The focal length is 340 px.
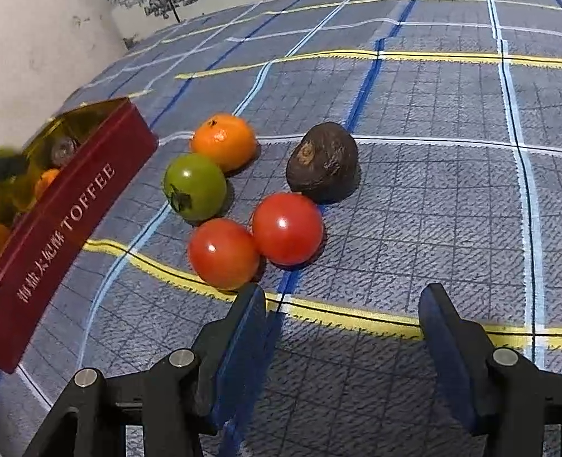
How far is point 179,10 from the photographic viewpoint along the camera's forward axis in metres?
1.28

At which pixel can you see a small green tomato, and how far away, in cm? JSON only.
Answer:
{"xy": [194, 186], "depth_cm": 17.3}

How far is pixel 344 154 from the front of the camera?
0.15m

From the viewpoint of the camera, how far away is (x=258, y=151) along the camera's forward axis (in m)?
0.22

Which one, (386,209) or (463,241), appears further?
(386,209)

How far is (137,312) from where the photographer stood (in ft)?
0.53

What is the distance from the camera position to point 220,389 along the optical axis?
7.3 centimetres

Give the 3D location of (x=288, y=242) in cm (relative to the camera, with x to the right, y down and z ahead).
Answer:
(0.3, 0.6, 13.9)

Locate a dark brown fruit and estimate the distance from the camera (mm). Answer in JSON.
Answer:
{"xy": [322, 161], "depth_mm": 158}

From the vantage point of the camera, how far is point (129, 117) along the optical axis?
0.25 m

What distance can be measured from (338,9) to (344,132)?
33.4 centimetres

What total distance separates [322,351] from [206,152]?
0.427 ft

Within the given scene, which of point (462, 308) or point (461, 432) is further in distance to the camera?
point (462, 308)

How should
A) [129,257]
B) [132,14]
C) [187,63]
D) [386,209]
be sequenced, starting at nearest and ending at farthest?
[386,209], [129,257], [187,63], [132,14]

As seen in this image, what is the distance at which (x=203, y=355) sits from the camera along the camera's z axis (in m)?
0.08

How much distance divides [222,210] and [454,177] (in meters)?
0.13

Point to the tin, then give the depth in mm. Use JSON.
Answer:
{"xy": [59, 225], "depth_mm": 205}

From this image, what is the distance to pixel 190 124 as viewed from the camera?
28.0 centimetres

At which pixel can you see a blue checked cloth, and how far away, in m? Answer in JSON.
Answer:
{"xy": [539, 170], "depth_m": 0.135}

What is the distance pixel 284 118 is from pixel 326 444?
0.673 feet

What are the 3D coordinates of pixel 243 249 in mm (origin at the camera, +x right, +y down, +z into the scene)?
(-16, 9, 139)
